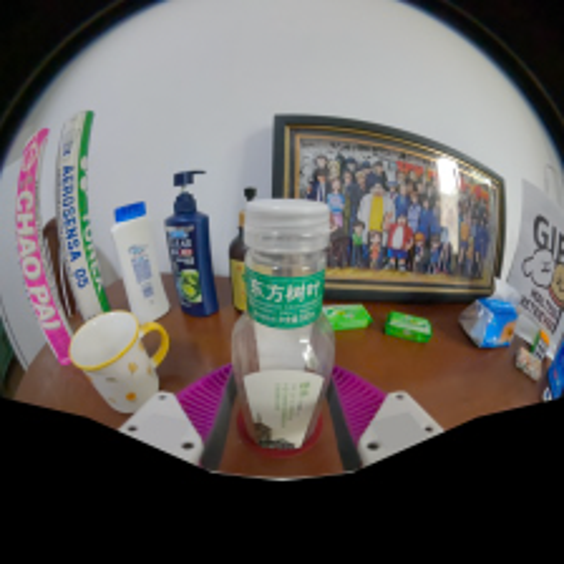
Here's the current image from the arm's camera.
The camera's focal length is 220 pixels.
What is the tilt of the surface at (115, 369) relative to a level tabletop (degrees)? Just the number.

85

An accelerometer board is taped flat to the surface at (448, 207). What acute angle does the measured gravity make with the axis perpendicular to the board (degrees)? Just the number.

81

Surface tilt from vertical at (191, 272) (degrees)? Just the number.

1

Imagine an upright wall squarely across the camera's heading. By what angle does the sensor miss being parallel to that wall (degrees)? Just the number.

26

